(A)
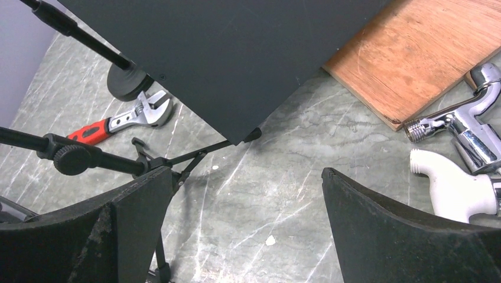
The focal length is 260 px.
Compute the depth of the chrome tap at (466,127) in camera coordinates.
19.4 centimeters
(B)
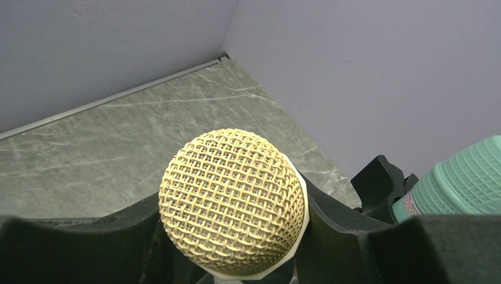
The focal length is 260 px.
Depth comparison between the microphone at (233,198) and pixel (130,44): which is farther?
pixel (130,44)
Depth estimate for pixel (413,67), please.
44.0 centimeters
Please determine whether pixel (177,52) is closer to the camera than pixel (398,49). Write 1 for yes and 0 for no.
0
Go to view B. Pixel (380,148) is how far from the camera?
54.6 centimeters
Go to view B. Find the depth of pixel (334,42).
52.0 centimeters
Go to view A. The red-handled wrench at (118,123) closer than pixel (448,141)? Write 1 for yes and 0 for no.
0
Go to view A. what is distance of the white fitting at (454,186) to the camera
18.5 centimeters
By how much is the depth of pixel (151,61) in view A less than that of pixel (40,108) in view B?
28.3 centimeters
